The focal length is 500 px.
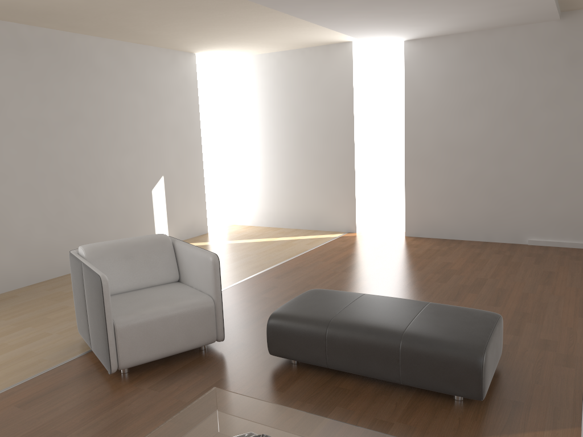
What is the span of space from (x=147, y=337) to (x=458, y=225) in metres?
4.51

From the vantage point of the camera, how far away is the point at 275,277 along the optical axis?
16.6ft

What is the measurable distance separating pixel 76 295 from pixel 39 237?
2070 millimetres

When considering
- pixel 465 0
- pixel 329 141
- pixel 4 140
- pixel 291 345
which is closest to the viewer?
pixel 291 345

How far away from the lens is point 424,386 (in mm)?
2645

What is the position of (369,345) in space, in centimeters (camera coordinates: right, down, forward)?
(43, 70, 276)

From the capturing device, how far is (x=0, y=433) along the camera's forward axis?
2.53 meters

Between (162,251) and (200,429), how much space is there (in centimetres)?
194

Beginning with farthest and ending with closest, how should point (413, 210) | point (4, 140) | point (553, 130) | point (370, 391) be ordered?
point (413, 210)
point (553, 130)
point (4, 140)
point (370, 391)

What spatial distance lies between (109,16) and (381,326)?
392 centimetres

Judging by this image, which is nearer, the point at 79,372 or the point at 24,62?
the point at 79,372

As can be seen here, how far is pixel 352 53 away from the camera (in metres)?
6.71

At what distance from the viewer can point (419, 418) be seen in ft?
8.21

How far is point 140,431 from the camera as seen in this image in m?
2.49

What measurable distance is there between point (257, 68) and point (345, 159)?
1.94 meters

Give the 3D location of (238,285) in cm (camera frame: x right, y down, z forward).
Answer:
(-51, 64, 486)

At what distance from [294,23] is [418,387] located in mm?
4132

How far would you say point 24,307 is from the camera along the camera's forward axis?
4465 millimetres

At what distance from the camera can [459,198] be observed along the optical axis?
249 inches

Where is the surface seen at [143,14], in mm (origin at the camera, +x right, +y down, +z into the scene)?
(-1402, -1937, 4791)

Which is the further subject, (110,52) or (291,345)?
(110,52)

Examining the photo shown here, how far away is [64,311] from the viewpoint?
14.2ft

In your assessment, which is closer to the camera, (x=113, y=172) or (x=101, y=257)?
(x=101, y=257)
